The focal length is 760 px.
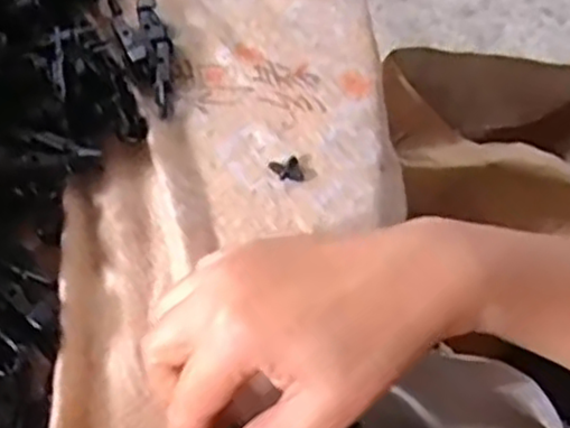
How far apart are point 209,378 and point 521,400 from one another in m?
0.31

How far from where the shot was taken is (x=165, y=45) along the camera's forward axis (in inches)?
15.86

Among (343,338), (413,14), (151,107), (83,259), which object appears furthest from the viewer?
(413,14)

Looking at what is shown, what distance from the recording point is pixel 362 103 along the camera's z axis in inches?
15.53

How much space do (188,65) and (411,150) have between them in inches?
8.90

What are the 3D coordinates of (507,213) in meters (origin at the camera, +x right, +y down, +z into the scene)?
(0.163, 0.000, 0.567)

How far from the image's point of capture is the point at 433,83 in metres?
0.59

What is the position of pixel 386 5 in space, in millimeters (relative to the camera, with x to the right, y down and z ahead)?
(173, -356, 1307)

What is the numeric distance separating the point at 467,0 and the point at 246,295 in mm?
1161

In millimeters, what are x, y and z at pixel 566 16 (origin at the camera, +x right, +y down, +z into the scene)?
(468, -330, 1294)

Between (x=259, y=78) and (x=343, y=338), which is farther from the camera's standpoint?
(x=259, y=78)

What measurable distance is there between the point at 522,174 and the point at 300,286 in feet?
1.09

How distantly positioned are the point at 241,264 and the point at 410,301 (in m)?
0.07

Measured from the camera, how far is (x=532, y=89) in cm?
64.2

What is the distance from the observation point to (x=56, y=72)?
1.194 feet

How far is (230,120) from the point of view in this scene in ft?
1.29

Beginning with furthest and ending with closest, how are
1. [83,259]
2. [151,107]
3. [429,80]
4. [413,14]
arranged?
[413,14], [429,80], [151,107], [83,259]

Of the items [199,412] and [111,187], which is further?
[111,187]

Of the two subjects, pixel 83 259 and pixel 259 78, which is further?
pixel 259 78

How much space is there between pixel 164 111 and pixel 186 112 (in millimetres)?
12

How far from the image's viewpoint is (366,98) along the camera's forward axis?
1.298 feet

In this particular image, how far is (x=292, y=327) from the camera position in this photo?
0.26 m

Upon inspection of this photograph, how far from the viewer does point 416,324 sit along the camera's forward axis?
0.866 ft
